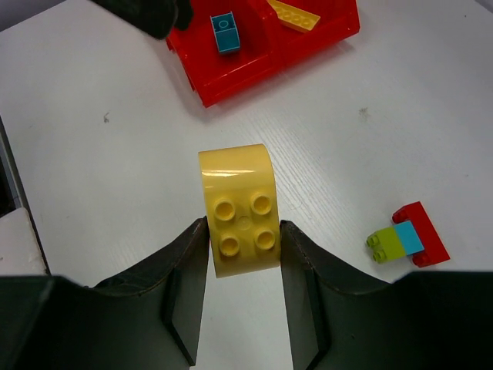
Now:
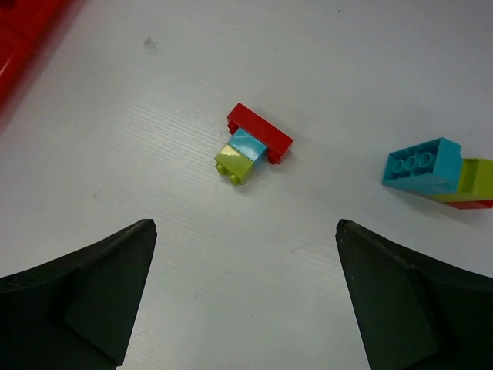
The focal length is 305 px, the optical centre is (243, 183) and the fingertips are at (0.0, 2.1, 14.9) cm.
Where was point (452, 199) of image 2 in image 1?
out of view
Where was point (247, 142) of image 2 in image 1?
[409, 235]
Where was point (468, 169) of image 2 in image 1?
out of view
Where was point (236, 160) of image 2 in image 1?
[393, 243]
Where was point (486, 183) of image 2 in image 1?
out of view
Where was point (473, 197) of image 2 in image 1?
out of view
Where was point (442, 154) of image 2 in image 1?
out of view
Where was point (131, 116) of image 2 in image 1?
[319, 157]
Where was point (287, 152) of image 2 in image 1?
[437, 264]
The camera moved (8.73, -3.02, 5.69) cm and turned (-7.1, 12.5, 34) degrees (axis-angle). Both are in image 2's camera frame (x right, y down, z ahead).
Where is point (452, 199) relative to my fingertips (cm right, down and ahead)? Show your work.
In image 1: out of view, so can't triangulate
Depth by eye: about 26.4 cm
Right of the camera: about 18.4 cm
Down from the camera: about 1.4 cm
Offset = (right, down, depth) - fingertips = (18.4, 1.4, 26.4) - (0.0, 2.1, 14.9) = (18.4, -0.7, 11.5) cm
Between the fingers? no
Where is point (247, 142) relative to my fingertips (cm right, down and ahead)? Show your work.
In image 1: (409, 235)
Lens distortion: small
Without the rotation = (409, 235) rotated by (7.1, -12.5, -34) degrees = (325, 121)
Parallax in x = 325 - 247 = 78 px
Pixels from centre = 325 - 243 = 82 px
Depth = (focal length * move right - pixels from centre * move ahead) / parallax = (305 * 8.73 - 82 * 5.69) / 78 = (2662.65 - 466.58) / 78 = 2196.07 / 78 = 28.2 cm
Right of the camera = (x - centre x) * depth / focal length = (247 - 243) * 28.2 / 305 = 0.4 cm
Down from the camera = (y - centre y) * depth / focal length = (142 - 183) * 28.2 / 305 = -3.8 cm
Offset = (right, down, depth) - fingertips = (0.4, -3.8, 28.2) - (0.0, 2.1, 14.9) = (0.4, -5.9, 13.3) cm
Between the fingers? no
